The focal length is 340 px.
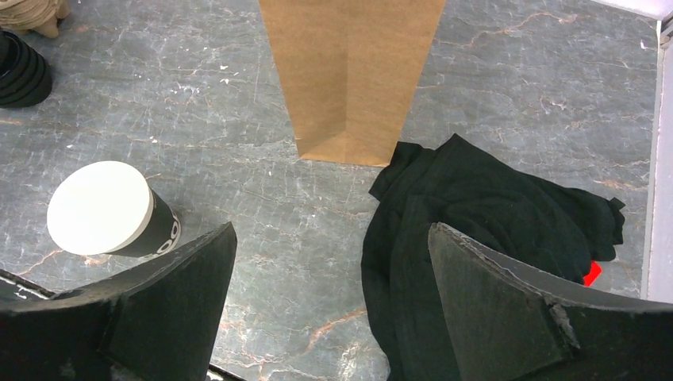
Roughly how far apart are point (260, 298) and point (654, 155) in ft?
1.811

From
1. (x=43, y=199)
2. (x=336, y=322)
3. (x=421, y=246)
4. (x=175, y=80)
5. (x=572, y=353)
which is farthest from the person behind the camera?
(x=175, y=80)

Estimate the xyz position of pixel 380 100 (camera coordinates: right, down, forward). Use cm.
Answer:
(4.2, -8.4, 31.5)

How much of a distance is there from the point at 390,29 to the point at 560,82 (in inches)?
15.61

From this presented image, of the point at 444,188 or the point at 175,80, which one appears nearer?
the point at 444,188

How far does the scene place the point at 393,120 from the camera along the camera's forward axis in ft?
1.120

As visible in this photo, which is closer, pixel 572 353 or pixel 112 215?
pixel 572 353

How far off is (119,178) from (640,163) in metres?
0.630

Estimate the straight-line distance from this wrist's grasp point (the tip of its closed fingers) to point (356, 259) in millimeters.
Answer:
265

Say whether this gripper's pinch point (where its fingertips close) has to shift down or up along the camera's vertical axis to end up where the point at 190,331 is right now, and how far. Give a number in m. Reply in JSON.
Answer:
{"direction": "down", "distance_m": 0.025}

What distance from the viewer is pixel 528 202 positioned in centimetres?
35.8

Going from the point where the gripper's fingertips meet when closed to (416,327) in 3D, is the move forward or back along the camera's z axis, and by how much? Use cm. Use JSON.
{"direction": "forward", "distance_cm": 17.3}

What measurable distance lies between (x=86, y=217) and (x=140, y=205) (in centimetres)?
4.8

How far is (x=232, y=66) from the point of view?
1.629 ft

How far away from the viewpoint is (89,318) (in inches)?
2.40

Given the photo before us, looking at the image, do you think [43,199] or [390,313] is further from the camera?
[43,199]

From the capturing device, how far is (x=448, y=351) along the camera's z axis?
1.018 feet

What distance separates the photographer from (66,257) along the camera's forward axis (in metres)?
0.399

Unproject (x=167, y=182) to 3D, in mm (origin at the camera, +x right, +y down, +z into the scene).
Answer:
(-212, -11, 433)

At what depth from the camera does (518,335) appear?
0.254 feet

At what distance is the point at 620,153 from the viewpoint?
463 millimetres

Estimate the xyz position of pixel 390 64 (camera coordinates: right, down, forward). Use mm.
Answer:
(44, -100, 270)

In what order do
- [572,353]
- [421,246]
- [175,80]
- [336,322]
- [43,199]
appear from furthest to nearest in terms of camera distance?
[175,80] → [43,199] → [336,322] → [421,246] → [572,353]

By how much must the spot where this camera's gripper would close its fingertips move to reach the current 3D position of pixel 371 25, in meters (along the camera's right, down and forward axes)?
(0.027, -0.132, 0.088)

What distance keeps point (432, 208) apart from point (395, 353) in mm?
157

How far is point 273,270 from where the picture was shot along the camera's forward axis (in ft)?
1.310

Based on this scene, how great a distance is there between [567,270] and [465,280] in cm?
29.2
